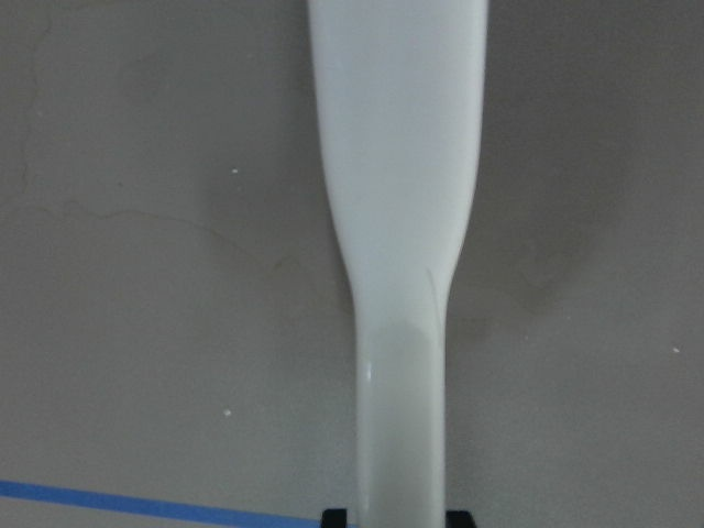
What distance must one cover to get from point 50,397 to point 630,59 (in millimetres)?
260

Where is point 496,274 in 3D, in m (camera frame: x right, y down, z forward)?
(0.052, 0.004, 0.185)

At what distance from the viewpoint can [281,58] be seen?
16.6cm

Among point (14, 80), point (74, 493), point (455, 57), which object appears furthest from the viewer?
point (74, 493)

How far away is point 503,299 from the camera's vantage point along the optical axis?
0.618 ft

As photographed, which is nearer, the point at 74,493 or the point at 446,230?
the point at 446,230

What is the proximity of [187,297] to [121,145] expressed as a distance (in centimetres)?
6.1

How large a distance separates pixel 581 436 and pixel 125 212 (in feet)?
0.651

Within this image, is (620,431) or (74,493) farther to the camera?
(74,493)

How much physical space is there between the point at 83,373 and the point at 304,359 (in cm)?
9.7

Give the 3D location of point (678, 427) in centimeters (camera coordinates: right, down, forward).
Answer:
(12.8, 6.5, 20.0)

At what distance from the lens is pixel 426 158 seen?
0.154m

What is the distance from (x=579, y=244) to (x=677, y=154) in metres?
0.041

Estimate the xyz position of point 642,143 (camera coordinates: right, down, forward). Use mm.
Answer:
(94, -39, 165)

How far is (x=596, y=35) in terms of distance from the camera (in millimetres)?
156

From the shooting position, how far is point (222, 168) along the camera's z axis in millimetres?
181

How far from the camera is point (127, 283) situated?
20.0cm

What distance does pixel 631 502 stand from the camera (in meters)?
0.214

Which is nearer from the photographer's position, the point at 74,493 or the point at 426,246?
the point at 426,246

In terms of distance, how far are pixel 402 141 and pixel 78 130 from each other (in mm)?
116

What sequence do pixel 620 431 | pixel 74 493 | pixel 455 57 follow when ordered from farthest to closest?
pixel 74 493, pixel 620 431, pixel 455 57

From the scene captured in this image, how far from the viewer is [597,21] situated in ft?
0.507

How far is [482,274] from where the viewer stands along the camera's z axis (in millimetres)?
186
